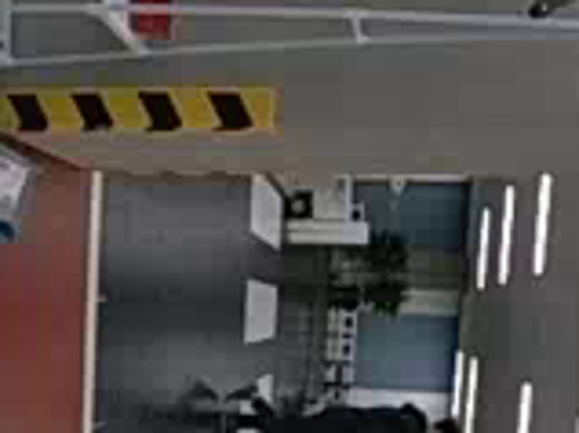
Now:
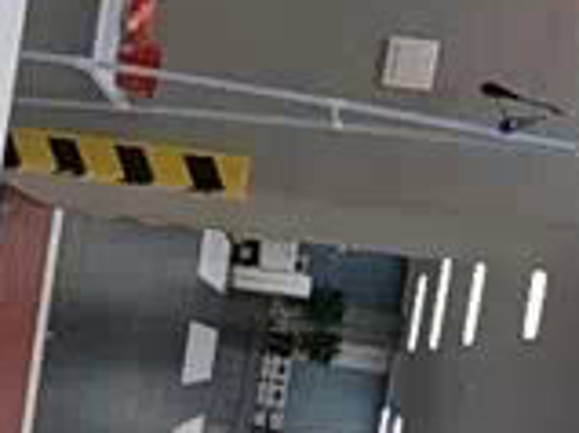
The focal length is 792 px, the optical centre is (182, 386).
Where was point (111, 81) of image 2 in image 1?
[125, 25]
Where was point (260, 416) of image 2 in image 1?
[330, 372]
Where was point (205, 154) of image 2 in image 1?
[230, 90]
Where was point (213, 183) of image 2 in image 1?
[241, 120]
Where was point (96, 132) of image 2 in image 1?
[118, 82]
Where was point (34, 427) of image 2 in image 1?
[97, 393]
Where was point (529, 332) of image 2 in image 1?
out of view
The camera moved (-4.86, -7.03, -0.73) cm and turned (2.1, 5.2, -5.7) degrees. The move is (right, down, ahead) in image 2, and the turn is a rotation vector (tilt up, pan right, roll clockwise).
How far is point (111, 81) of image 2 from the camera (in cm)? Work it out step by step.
Match in image 1: (125, 25)
Lens distortion: small
With the camera's turn undone = (125, 25) rotated by (-2.1, -5.2, 5.7) degrees = (88, 49)
Disparity in y = 49 - 81 = -32 px
Pixels from centre = 49 - 386 = -337 px
Depth = (focal length · move down - pixels from centre · move ahead) / disparity = (792 · (-7.03) - (-337) · (-0.73)) / (-32) = (-5567.76 - 246.01) / (-32) = -5813.77 / (-32) = 181.7 cm
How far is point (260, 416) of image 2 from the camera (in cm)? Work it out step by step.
Match in image 1: (330, 372)
Lens distortion: small
With the camera's turn undone = (330, 372) rotated by (-2.1, -5.2, 5.7) degrees = (256, 412)
Disparity in x = 256 - 260 = -4 px, too small to triangulate
Estimated depth ≈ 1356.9 cm
